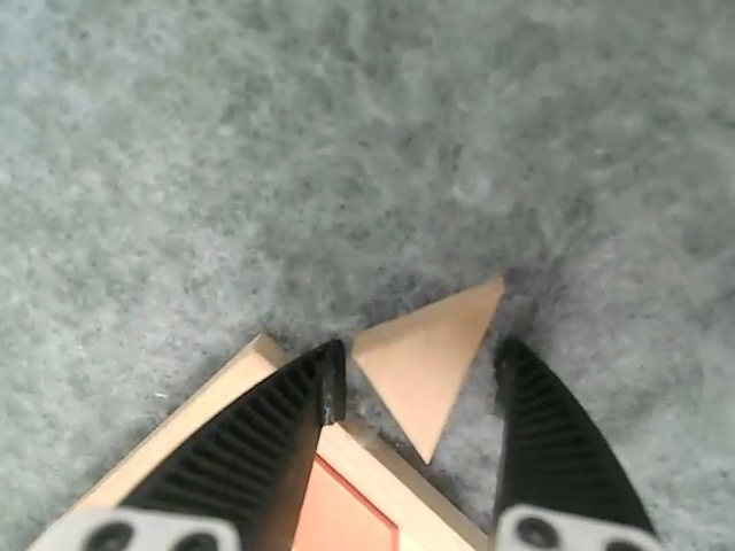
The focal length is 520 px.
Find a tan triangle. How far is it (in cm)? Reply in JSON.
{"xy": [434, 335], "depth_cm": 11.2}
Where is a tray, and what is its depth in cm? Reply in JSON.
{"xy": [224, 390], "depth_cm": 12.0}
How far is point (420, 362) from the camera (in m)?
0.11
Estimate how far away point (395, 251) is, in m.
0.11
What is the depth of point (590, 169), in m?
0.10
